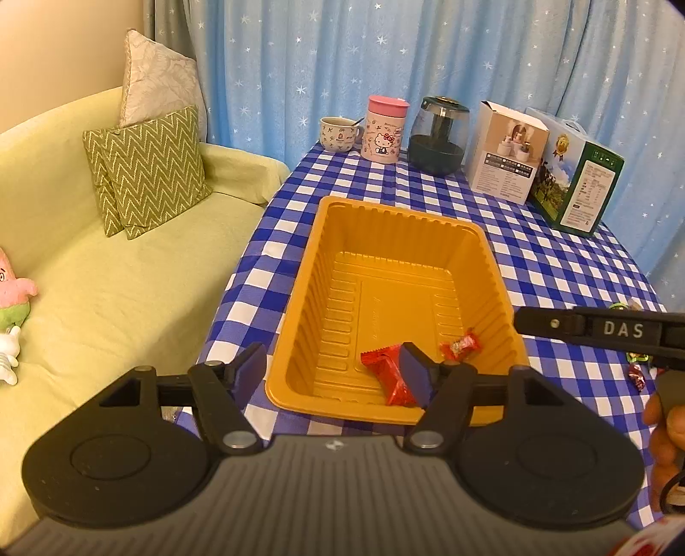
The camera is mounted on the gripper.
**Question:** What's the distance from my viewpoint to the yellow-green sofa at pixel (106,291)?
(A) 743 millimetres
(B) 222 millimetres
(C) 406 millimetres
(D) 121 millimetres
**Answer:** (A) 743 millimetres

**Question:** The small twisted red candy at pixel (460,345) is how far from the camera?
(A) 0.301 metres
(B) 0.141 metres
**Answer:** (A) 0.301 metres

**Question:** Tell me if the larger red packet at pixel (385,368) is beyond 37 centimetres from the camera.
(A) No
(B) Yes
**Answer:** (A) No

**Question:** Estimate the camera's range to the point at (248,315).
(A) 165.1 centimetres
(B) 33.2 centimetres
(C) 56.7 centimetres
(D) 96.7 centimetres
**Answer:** (B) 33.2 centimetres

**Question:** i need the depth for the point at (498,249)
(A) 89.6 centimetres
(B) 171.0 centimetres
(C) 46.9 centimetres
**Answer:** (C) 46.9 centimetres

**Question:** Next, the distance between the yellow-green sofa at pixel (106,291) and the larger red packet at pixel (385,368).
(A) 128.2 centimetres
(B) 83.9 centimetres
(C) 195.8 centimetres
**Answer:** (B) 83.9 centimetres

